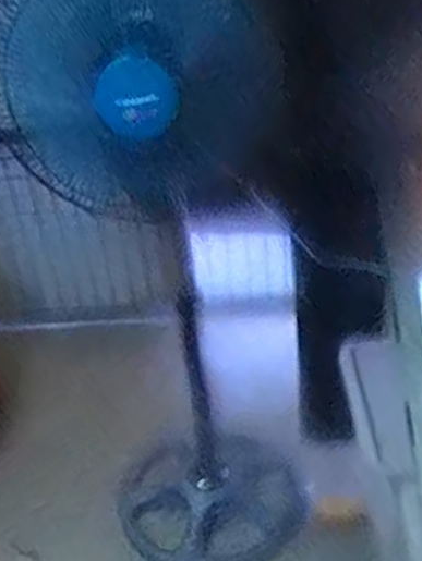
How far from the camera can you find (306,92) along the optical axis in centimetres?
114.2

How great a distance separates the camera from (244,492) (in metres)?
1.509

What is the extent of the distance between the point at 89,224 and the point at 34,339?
334mm

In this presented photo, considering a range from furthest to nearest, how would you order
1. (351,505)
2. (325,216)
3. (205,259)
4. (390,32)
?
(205,259) > (351,505) > (325,216) > (390,32)

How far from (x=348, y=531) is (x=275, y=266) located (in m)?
0.685

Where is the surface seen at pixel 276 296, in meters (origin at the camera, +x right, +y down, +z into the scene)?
(0.156, 0.040, 1.773)

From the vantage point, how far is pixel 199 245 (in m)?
1.736

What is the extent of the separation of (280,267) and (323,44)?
78.2cm

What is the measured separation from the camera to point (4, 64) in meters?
1.189

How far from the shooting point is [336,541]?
1408 mm

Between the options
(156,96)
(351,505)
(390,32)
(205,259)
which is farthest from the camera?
(205,259)

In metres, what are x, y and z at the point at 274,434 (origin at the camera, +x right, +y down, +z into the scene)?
(0.133, 0.324, 1.542)

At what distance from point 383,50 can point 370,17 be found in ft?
0.162

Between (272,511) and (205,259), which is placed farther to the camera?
(205,259)

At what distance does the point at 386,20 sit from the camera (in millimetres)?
1088

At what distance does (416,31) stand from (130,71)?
41.4cm

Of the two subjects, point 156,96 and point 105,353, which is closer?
point 156,96

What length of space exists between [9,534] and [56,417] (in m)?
0.286

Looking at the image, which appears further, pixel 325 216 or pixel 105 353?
pixel 105 353

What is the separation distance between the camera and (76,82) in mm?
1251

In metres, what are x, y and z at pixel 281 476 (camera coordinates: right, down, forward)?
(0.147, 0.406, 1.510)

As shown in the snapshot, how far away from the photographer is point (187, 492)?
1535 millimetres

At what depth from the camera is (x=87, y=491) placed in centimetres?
158.8
